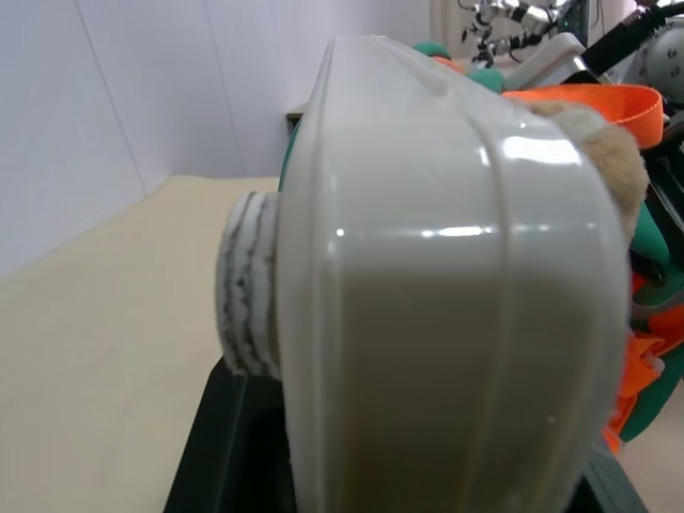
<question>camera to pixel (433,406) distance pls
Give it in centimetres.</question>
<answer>around 6.4 centimetres</answer>
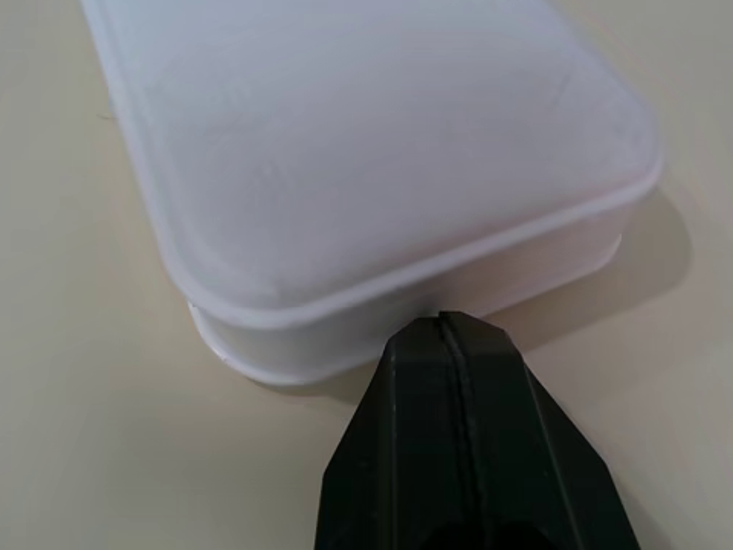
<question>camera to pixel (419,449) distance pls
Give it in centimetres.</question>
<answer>around 6.2 centimetres</answer>
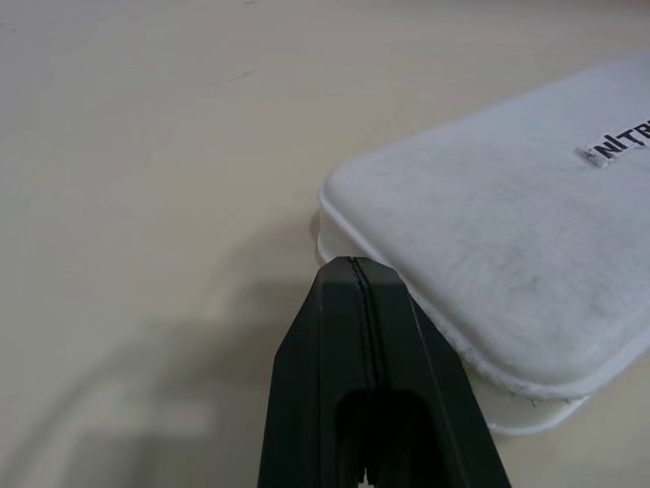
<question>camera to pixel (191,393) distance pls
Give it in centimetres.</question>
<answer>around 10.5 centimetres</answer>
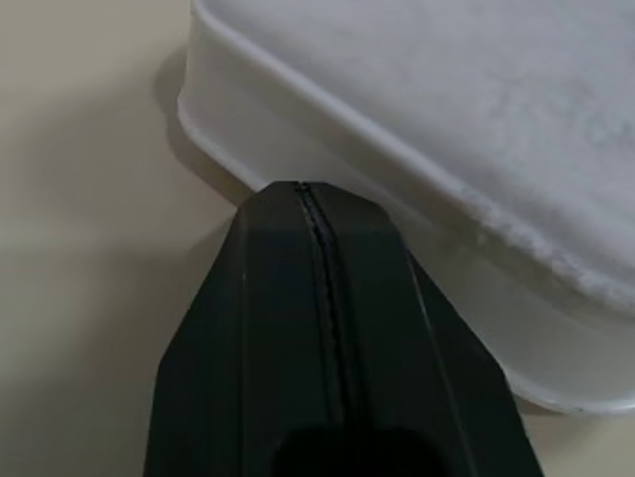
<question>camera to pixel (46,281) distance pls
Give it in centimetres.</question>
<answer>around 10.0 centimetres</answer>
